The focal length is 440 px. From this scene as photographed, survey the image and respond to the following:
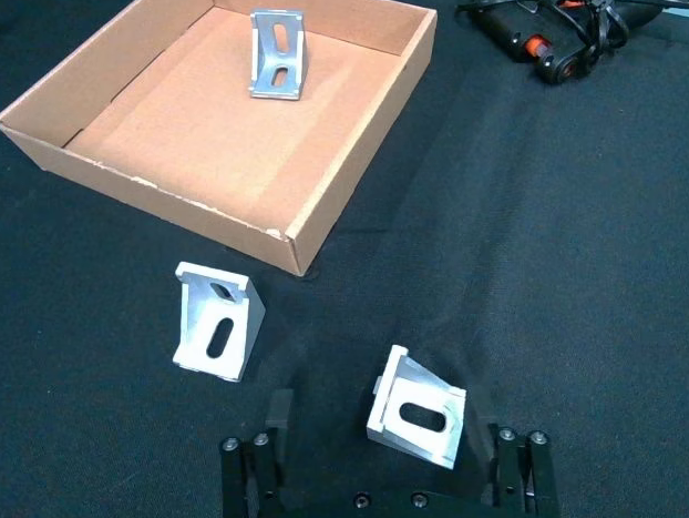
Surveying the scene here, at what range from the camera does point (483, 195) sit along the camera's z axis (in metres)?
0.266

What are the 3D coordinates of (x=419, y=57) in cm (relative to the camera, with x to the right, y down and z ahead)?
(5.1, -13.6, 29.4)

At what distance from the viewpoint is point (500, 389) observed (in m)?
0.209

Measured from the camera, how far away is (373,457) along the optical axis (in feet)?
0.645

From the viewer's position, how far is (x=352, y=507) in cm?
10.2

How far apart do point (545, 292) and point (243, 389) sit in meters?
0.166

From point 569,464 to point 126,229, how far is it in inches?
10.48

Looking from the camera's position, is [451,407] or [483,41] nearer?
[451,407]

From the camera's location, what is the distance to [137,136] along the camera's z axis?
0.297 metres

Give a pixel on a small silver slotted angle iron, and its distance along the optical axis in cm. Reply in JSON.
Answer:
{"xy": [420, 420], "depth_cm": 20.2}

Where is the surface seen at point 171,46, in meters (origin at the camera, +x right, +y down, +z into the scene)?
(-0.137, -0.169, 0.345)

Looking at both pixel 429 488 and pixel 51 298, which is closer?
pixel 429 488

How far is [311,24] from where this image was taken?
34.3 centimetres

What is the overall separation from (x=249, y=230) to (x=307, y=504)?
128 millimetres

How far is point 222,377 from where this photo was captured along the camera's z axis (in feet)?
0.704

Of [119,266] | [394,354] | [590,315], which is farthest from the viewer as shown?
[119,266]

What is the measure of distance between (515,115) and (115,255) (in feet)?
0.893

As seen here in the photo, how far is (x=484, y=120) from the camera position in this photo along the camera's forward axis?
29.7cm
